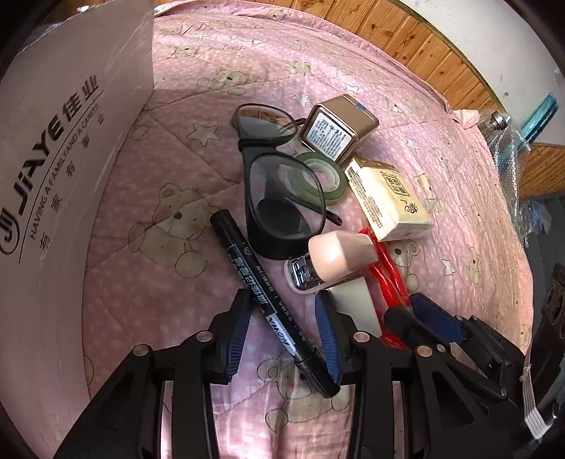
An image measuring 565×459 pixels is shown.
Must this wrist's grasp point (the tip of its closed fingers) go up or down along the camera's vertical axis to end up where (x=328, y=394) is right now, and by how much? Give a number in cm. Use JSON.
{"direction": "down", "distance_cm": 5.8}

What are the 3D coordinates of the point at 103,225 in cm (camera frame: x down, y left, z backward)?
(-1.0, 12.1, -11.0)

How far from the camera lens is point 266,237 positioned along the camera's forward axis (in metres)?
0.124

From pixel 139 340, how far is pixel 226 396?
0.195ft

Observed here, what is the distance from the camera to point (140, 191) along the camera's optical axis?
0.126 meters

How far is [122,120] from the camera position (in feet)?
0.389

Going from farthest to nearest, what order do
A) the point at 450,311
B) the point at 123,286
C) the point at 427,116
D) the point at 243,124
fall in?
the point at 427,116
the point at 450,311
the point at 243,124
the point at 123,286

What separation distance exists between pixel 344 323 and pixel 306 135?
0.159 metres

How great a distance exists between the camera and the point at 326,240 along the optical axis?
0.107 meters

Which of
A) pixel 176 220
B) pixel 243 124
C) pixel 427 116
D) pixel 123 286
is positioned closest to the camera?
pixel 123 286

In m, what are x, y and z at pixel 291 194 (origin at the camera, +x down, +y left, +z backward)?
(-0.028, -0.006, -0.135)

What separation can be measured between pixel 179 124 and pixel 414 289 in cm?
25.3

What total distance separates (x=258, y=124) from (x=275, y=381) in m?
0.180

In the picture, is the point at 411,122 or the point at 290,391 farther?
the point at 411,122

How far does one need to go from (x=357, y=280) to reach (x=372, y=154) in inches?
6.06

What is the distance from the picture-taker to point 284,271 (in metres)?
0.137

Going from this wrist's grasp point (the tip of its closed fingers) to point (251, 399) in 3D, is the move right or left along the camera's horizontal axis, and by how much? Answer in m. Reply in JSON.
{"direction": "left", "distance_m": 0.018}

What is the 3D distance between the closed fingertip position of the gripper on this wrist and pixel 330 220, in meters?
0.062

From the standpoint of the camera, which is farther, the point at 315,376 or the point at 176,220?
the point at 176,220

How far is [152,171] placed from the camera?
13.4 cm

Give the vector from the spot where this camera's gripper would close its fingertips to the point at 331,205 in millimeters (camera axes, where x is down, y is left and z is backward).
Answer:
(-61, -39, -35)

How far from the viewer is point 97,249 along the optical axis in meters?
0.103

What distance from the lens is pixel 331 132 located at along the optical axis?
0.523 ft

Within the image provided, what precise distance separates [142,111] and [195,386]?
0.223 m

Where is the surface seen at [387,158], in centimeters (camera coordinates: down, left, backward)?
(-9.4, -12.2, -21.9)

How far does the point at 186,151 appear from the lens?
147 millimetres

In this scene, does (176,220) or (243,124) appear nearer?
(176,220)
